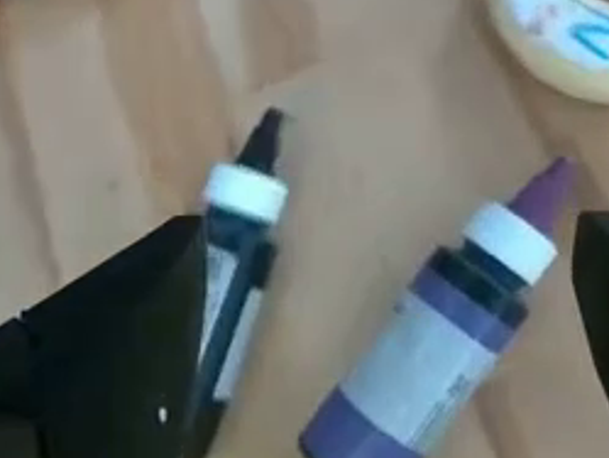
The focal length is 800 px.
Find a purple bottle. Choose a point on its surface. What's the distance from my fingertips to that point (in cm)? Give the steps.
Where the fingertips would meet: pixel (408, 259), depth ≈ 10.9 cm
Purple bottle: pixel (429, 349), depth ≈ 23.1 cm
Ahead = object depth - fingertip depth = 23.1 - 10.9 = 12.2 cm
Right of the fingertips ≈ 1.8 cm
Down from the fingertips ≈ 4.7 cm
Total distance = √(ahead² + right² + down²) = √(12.2² + 1.8² + 4.7²) = 13.2 cm
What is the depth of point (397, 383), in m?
0.231
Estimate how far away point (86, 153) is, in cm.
32.2
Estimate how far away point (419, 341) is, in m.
0.232
